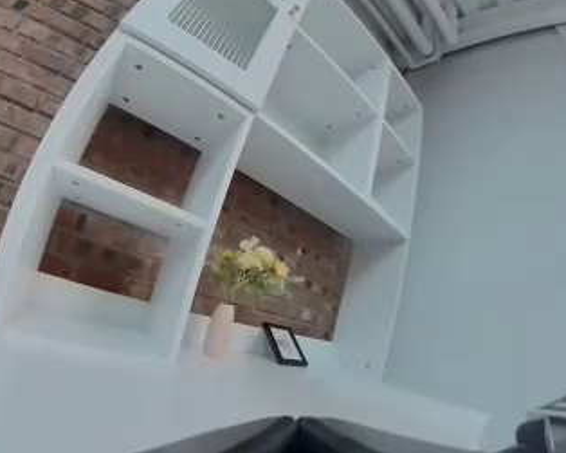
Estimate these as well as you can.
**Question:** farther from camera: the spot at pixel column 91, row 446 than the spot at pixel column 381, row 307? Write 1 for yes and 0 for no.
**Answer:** 0

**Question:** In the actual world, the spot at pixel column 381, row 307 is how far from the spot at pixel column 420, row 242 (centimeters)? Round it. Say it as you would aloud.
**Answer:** Forty-six centimetres

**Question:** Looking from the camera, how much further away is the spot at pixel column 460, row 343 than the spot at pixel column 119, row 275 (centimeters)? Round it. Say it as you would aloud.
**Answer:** Twenty-three centimetres

